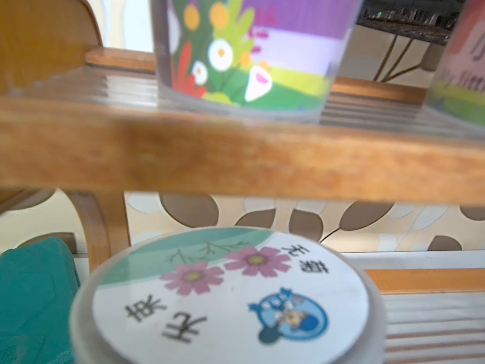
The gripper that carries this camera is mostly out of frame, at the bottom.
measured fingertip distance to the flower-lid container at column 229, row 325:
1.7 in.
